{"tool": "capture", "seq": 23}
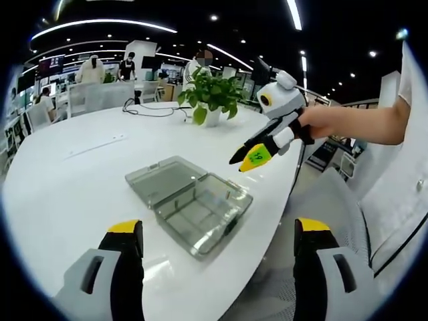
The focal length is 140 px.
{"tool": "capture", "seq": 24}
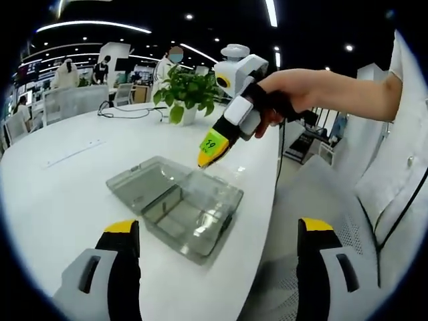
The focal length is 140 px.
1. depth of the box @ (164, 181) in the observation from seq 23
About 29.0 cm.
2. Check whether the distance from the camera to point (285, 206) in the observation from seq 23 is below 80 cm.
Yes.
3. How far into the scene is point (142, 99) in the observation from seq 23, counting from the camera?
About 240.8 cm.
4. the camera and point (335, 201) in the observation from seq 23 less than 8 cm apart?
No.
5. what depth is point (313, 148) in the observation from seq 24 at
About 243.8 cm.
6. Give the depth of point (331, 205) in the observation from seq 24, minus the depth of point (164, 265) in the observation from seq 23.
2.6 cm.
